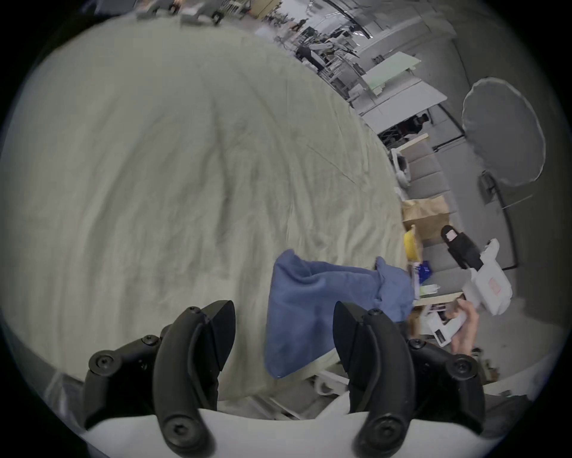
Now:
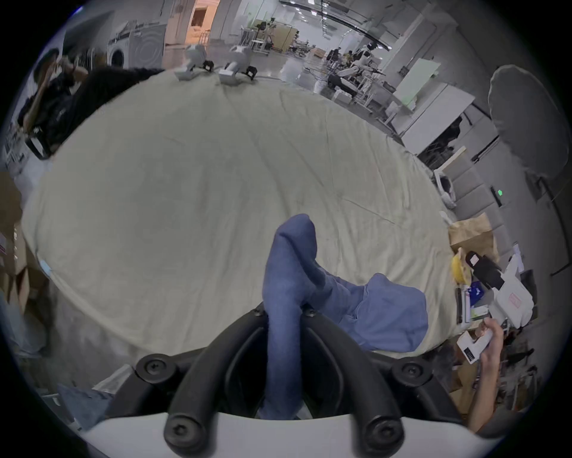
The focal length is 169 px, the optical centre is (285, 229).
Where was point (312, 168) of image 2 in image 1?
[263, 100]
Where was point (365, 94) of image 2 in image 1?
[332, 72]
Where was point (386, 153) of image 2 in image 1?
[348, 118]
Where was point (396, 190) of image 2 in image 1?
[356, 152]
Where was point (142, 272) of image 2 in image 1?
out of view
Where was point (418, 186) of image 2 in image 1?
[376, 157]
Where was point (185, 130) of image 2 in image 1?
out of view
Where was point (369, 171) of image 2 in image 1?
[329, 125]
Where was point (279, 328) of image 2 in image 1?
moved
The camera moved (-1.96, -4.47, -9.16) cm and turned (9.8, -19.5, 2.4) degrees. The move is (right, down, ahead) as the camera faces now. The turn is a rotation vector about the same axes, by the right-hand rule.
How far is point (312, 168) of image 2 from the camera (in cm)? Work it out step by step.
Same point in image 1: (263, 100)
Lens distortion: too large to triangulate
Depth ~ 37.0 cm
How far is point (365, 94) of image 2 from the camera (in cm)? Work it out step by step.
Same point in image 1: (332, 72)
Lens distortion: too large to triangulate
Depth ~ 294.8 cm
